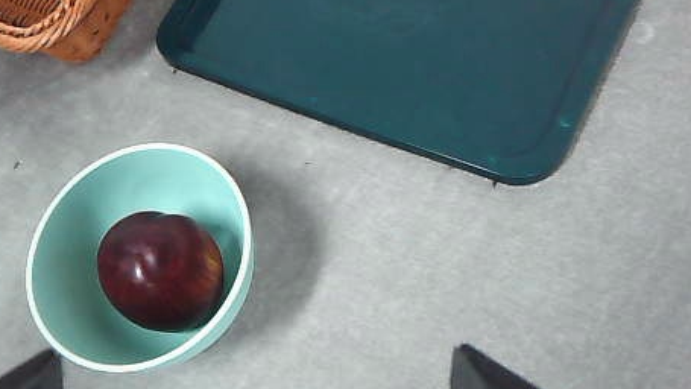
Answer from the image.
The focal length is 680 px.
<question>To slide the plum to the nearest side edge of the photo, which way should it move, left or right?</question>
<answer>Left.</answer>
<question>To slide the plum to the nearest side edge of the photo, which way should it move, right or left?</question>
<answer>Left.</answer>
